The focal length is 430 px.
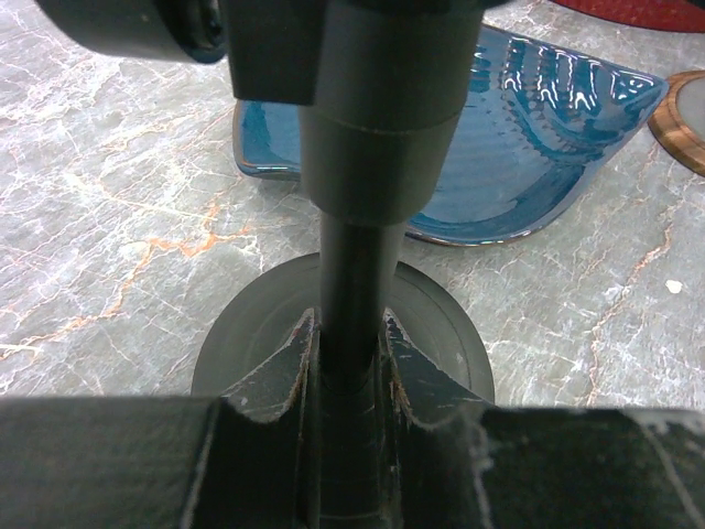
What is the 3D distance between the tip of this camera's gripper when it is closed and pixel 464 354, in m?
0.049

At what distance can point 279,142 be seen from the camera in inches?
7.57

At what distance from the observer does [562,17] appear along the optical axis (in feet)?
0.988

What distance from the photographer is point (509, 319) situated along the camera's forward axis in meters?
0.185

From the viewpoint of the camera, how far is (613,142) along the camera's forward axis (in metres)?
0.200

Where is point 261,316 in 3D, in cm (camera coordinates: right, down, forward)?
(-3.9, 2.0, 17.4)

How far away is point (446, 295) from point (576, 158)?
0.306 feet

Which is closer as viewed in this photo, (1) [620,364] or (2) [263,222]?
(1) [620,364]

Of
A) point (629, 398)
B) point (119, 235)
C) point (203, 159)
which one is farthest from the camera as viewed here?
point (203, 159)

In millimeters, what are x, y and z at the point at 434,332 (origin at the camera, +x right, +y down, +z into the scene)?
(30, 26, 172)

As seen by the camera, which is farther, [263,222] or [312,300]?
[263,222]

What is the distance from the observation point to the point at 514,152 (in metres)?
0.219

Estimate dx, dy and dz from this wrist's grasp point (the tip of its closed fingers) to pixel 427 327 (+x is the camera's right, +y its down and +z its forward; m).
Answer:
(0.029, 0.006, 0.023)

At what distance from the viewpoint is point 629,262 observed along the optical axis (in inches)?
7.90

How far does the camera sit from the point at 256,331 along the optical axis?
17.0 cm

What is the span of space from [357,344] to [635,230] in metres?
0.171

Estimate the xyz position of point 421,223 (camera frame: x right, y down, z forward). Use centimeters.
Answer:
(2.5, -1.8, 17.6)

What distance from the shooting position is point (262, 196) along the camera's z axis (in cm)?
21.4

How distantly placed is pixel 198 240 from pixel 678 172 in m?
0.251

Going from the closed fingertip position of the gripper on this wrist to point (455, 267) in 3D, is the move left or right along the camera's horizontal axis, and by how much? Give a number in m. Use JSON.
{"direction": "right", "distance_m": 0.046}

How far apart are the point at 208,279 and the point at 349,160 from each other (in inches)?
5.53

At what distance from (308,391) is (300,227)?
13.2cm

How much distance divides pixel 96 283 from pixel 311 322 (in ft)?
0.383

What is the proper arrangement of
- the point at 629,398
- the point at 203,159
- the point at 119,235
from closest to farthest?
1. the point at 629,398
2. the point at 119,235
3. the point at 203,159

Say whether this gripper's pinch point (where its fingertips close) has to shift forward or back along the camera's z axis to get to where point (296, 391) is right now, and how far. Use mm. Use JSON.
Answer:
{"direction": "back", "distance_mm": 68}

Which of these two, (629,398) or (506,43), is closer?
(629,398)

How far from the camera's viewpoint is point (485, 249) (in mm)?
202
